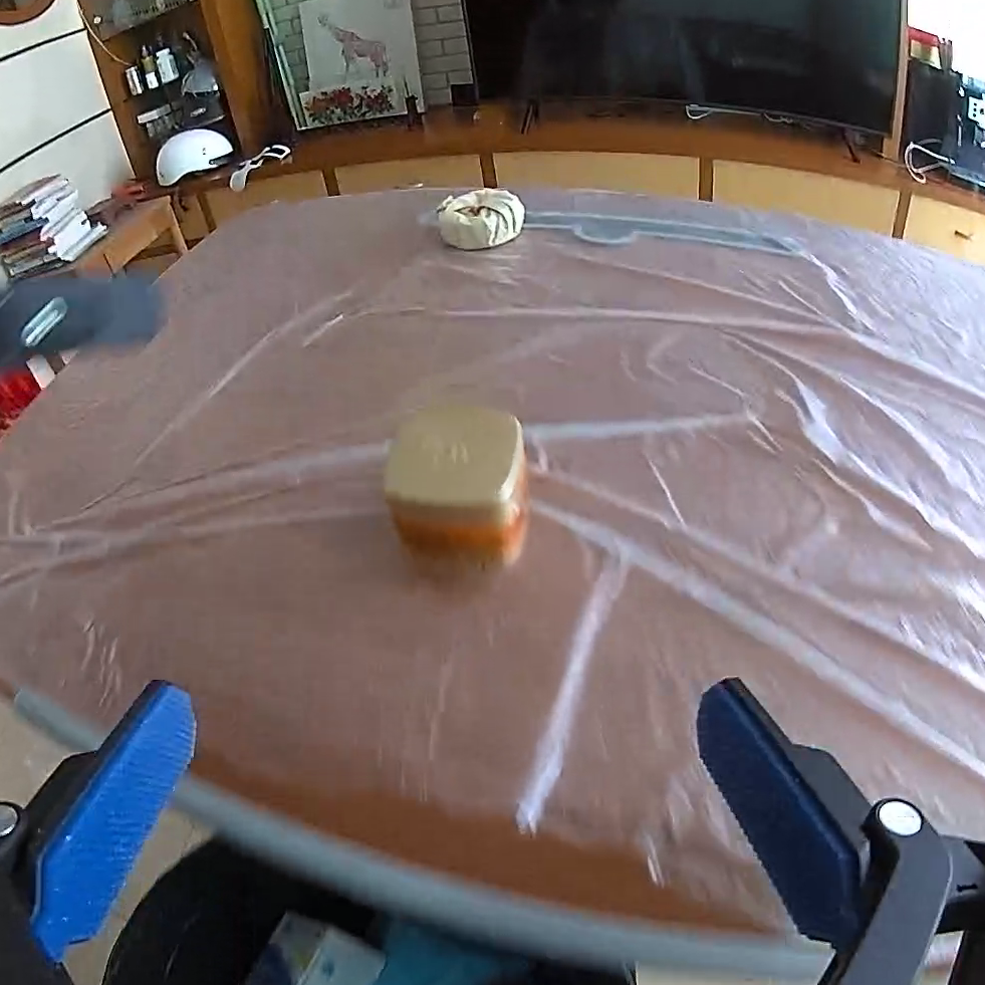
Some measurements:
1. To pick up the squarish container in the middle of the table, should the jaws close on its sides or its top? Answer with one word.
Sides
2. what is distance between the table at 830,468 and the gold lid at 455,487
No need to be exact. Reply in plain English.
roughly 16 centimetres
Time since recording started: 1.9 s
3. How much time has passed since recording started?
1.9 seconds
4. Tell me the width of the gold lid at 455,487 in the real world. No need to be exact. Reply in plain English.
My estimate is 5 centimetres.
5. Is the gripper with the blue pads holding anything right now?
No, its blue-padded jaws are open and empty.
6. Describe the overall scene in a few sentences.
A room is seen from above a large table covered in clear, wrinkled plastic, with a few items resting on it. Behind it is a long wooden cabinet with a large dark TV, a giraffe picture and a white helmet. An open gripper with blue pads reaches in from the bottom of the view.
